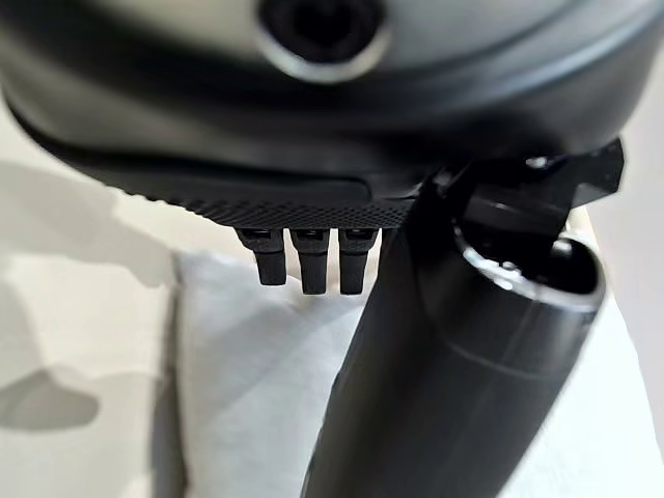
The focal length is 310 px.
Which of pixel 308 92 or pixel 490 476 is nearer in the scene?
pixel 308 92

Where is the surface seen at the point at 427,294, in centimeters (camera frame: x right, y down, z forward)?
(1.7, 0.7, 6.5)

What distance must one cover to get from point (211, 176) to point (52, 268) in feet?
0.587

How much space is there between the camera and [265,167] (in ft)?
0.201

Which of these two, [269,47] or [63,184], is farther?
[63,184]

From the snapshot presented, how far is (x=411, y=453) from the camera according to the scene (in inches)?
2.91

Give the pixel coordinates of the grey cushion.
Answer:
[248,363]

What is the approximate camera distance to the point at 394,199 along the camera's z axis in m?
0.079

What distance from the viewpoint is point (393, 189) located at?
0.234 ft

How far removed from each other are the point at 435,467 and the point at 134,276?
0.721 feet

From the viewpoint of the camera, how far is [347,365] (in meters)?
0.090

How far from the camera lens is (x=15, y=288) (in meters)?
0.161

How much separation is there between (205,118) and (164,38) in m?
0.012

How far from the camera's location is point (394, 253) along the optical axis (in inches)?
2.90

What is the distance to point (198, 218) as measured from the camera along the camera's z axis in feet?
0.847

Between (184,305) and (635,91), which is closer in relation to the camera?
(635,91)

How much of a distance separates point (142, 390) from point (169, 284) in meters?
0.072

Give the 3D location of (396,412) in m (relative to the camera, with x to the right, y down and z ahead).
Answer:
(0.012, 0.035, 0.074)
